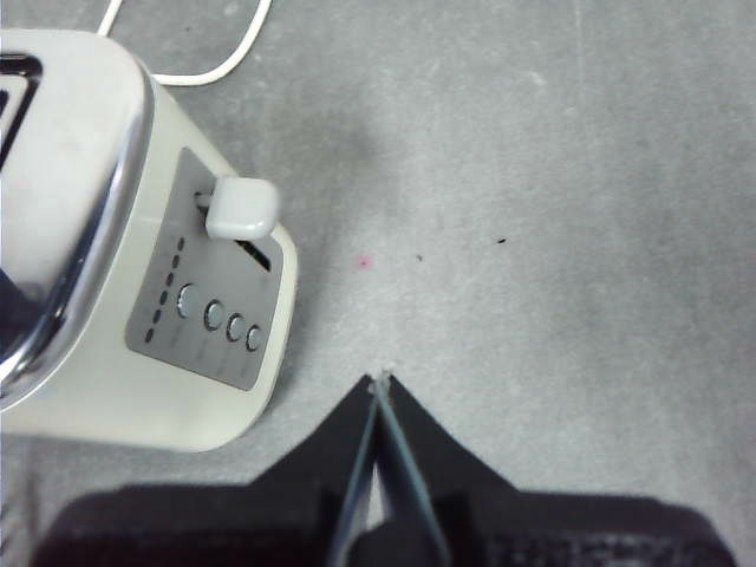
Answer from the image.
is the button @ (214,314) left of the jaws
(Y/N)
Y
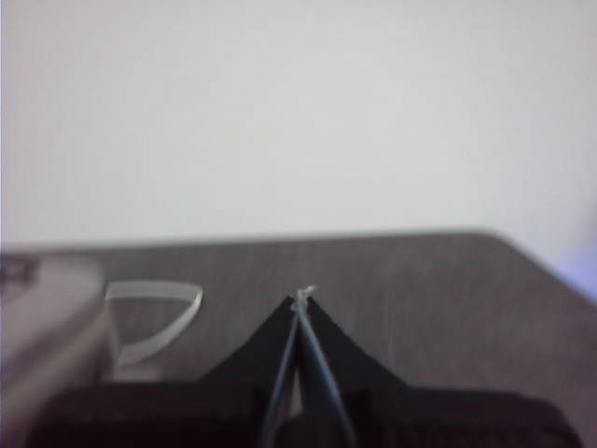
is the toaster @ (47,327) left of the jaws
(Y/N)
Y
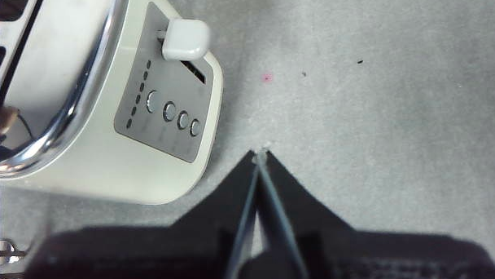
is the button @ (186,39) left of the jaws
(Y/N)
Y
